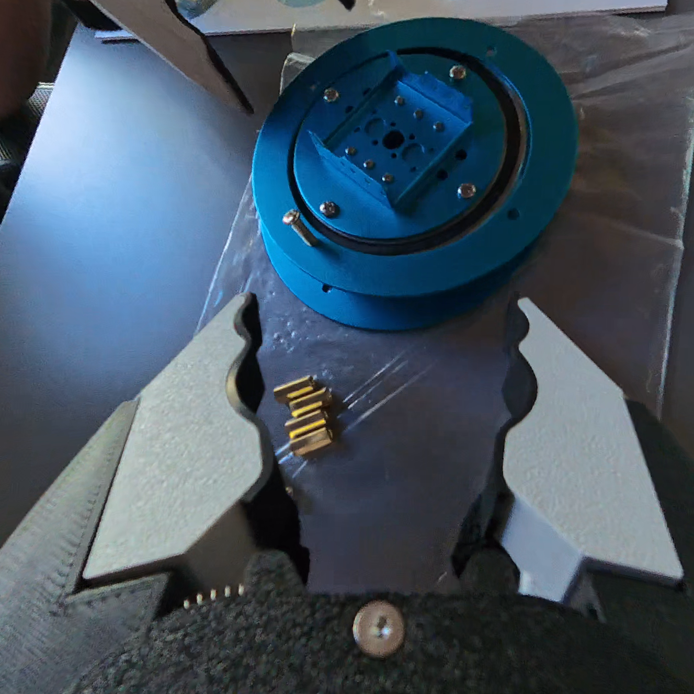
Determine whether point (459, 38) is positioned farther from the camera than point (251, 124). True or false? false
camera to point (601, 309) distance pls 13.9 centimetres
From this vantage point, how far off is point (183, 0)? 23.6 centimetres
As seen in the photo, which lies farther from the camera: point (574, 424) or point (357, 108)? point (357, 108)
What is the direct line distance between point (357, 108) and point (459, 38)? 4.8 centimetres
Would you say point (230, 156) sits under 40 centimetres away from the camera? True or false? true
Distance between point (183, 0) and point (251, 124) please 9.9 centimetres
need distance point (574, 424) to point (230, 156) 19.0 centimetres
